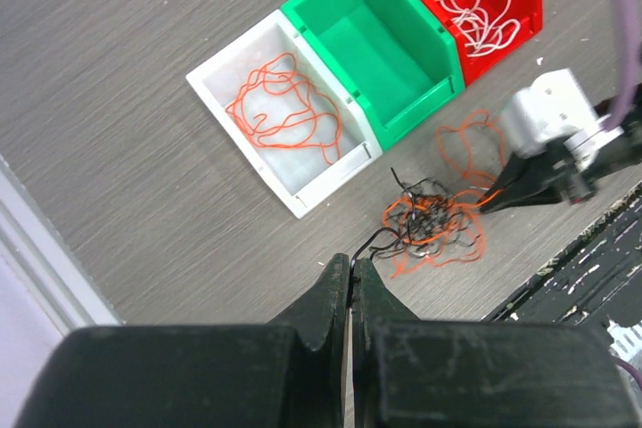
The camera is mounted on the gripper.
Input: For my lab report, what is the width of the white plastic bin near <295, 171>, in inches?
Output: 4.7
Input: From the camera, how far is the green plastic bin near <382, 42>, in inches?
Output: 18.6
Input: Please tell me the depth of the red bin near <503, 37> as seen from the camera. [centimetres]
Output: 41.8
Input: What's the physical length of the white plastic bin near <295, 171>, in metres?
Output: 0.184
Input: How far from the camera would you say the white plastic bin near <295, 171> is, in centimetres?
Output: 45.7
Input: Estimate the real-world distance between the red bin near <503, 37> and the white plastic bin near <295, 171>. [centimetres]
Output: 27.5
